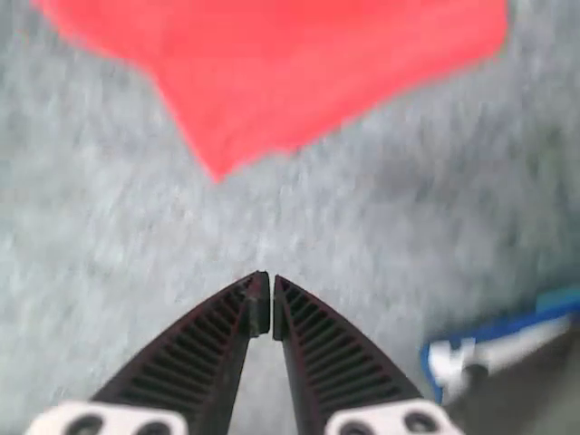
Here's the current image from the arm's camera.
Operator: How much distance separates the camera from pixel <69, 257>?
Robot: 19 cm
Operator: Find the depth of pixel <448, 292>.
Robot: 20 cm
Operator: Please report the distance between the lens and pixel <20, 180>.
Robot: 18 cm
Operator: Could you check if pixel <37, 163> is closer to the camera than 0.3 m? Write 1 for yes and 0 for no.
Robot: 1
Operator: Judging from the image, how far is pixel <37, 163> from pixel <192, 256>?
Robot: 8 cm
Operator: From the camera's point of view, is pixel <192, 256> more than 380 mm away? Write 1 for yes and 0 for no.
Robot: 0
